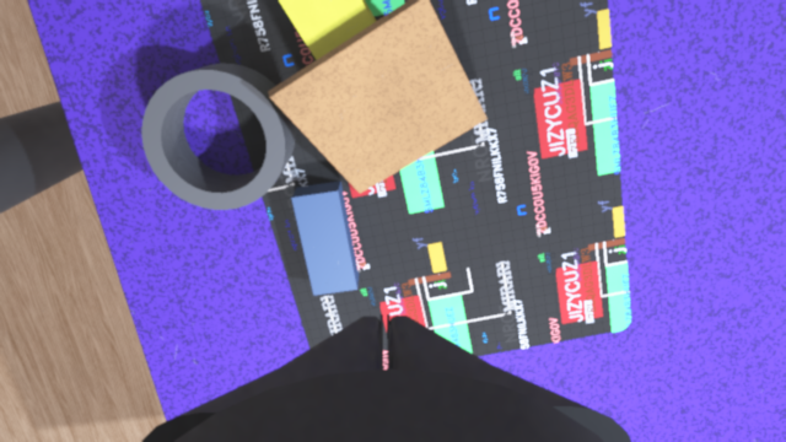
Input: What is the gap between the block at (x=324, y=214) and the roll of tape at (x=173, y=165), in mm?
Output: 18
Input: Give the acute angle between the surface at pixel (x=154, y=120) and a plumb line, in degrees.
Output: 90
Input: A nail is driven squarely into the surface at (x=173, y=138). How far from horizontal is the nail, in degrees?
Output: 0
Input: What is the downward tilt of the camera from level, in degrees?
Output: 69
